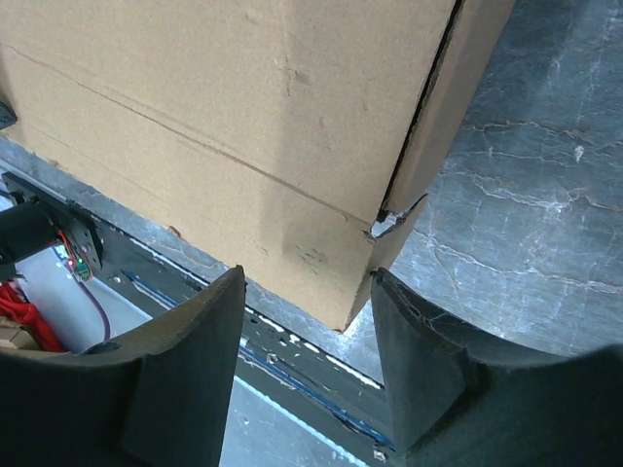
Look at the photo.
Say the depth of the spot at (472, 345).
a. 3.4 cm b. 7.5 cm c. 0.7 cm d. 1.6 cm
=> b.
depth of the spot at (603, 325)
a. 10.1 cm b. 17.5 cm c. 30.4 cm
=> b.
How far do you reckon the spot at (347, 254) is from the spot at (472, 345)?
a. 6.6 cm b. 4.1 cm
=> a.
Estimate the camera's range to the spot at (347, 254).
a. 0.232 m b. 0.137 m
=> b.
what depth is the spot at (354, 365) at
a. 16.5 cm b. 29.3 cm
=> b.
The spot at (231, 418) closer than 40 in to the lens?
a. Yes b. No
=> a.
